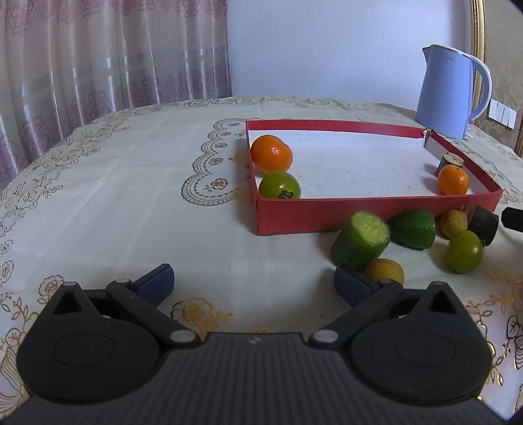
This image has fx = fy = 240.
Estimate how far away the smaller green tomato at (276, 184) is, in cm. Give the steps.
Physical size ≈ 3.1 cm
Endpoints: (259, 184), (298, 184)
Size in pixels = 298 - 259 = 39 px
Depth = focal length * physical size / size in pixels = 240 * 3.1 / 39 = 19.1 cm
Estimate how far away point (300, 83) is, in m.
1.099
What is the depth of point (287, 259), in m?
0.166
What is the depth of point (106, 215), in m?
0.205
